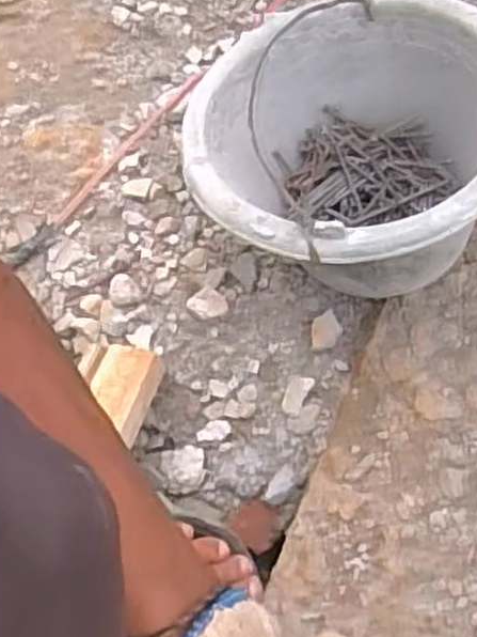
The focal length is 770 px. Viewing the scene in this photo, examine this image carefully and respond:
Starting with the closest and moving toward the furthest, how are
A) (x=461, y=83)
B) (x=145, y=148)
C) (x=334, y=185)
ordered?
1. (x=461, y=83)
2. (x=334, y=185)
3. (x=145, y=148)

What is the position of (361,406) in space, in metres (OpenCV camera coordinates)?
(0.098, 0.069, 0.621)

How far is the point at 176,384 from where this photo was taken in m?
0.694

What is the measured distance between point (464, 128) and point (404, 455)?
0.268 metres

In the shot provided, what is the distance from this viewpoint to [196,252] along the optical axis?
704 mm

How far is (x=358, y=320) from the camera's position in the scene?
66.4cm

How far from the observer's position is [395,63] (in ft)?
2.059

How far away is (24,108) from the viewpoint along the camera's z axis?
80.2cm

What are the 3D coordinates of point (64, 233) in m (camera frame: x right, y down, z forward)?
(-0.159, -0.080, 0.726)

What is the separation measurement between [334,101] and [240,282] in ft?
0.601

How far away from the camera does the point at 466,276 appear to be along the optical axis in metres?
0.638

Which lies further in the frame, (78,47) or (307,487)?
(78,47)

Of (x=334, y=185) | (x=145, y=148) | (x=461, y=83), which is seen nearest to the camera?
(x=461, y=83)

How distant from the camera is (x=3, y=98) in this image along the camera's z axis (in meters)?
0.811

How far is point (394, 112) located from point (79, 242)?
0.310m

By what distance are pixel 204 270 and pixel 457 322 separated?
0.744ft

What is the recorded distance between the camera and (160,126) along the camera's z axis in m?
0.755

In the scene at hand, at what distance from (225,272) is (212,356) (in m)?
0.075

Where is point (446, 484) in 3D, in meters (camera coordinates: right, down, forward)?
(0.157, 0.123, 0.590)

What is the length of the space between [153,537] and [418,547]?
1.044 ft

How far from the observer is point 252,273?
0.691 m

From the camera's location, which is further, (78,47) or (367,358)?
(78,47)

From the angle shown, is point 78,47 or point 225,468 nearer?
point 225,468
